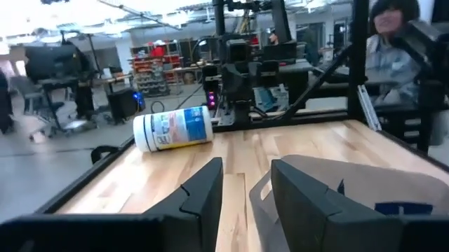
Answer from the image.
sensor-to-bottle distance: 18.7 inches
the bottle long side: 6.5 inches
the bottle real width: 3.1 inches
